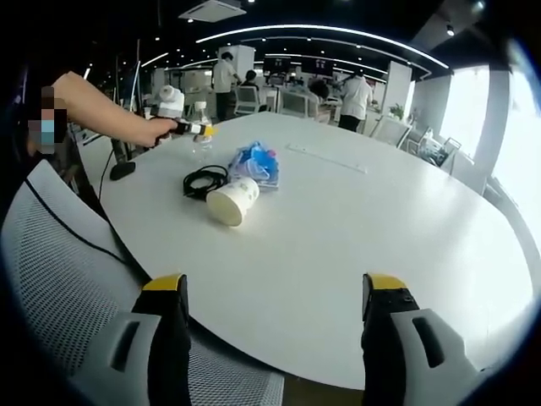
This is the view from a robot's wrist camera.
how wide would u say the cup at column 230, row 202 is approx. 6.4 centimeters
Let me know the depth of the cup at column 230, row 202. approx. 28.1 centimeters
